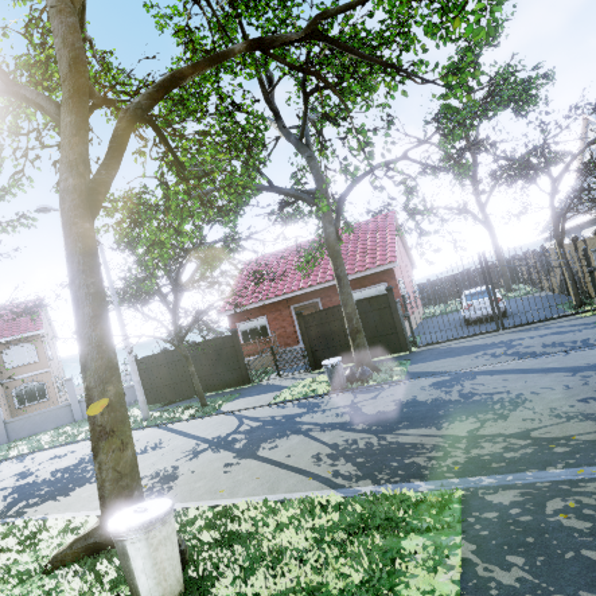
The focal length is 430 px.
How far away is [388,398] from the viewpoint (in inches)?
425

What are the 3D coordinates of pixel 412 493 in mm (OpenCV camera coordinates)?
(1455, 2516, 5442)

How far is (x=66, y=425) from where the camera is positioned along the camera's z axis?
21.5 m

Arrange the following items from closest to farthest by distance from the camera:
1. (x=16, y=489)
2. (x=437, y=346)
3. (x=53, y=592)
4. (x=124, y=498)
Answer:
(x=53, y=592) → (x=124, y=498) → (x=16, y=489) → (x=437, y=346)

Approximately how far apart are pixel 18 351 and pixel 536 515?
35575 mm

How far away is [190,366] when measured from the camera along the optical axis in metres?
16.5

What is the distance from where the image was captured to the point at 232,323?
25369 mm

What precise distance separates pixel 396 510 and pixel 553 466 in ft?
6.86

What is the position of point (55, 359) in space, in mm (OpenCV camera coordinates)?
(-21418, 5566, 36759)

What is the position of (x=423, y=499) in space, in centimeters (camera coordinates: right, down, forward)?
(153, 250, 523)

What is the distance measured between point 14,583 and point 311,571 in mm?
4278

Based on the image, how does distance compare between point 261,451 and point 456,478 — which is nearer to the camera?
point 456,478

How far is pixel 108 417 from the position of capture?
19.2 feet

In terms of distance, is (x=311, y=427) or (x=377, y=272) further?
(x=377, y=272)

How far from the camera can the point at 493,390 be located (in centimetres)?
919

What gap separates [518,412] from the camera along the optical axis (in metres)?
7.52

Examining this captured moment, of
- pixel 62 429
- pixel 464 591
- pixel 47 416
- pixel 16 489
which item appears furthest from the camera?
pixel 47 416

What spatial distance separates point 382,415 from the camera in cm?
943

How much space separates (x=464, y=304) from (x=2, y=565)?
1760cm

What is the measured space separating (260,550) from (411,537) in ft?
5.42

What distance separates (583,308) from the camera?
1570 centimetres

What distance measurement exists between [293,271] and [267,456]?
17403 millimetres
